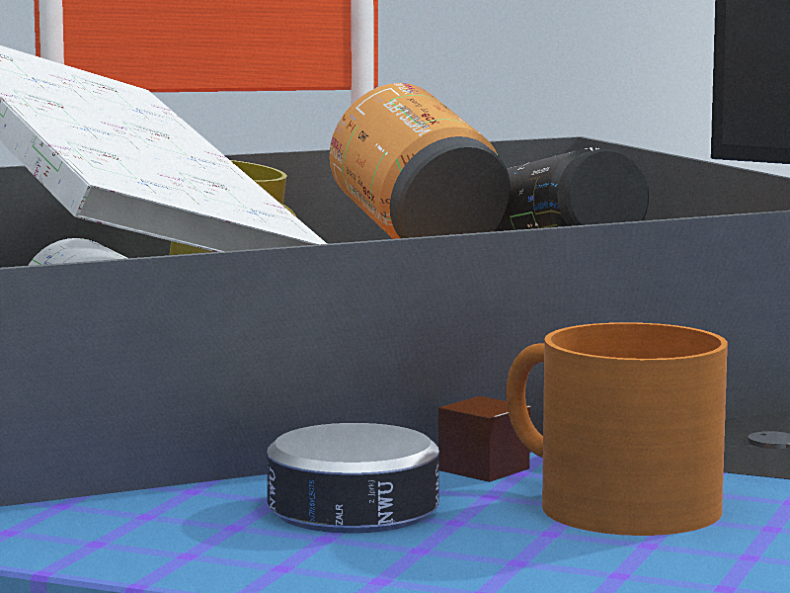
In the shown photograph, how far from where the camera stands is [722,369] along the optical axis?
1.00 metres

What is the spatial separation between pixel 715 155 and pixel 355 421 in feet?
1.82

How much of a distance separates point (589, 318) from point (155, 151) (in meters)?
0.28

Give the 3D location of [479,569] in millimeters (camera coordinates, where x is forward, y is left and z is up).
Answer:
(938, -38, -124)

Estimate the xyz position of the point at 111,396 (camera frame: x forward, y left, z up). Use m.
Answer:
(1.050, 0.144, -0.051)

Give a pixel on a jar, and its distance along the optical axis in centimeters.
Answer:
(418, 165), 130.1 centimeters

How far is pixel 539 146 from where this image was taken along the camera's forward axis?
5.196 feet

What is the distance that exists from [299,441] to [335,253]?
11.5cm

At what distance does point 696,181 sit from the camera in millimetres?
1453

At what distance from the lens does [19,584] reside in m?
0.93

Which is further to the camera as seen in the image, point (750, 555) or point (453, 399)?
point (453, 399)

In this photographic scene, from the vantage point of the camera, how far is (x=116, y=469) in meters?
1.06

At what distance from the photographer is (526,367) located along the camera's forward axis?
1065mm

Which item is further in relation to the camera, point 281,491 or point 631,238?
point 631,238

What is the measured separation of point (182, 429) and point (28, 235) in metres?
0.40

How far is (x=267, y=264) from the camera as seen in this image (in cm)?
107.4

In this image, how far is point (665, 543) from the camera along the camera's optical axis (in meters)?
0.98

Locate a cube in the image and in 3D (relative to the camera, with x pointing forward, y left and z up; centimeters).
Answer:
(480, 440), at (108.0, -4.5, -7.5)
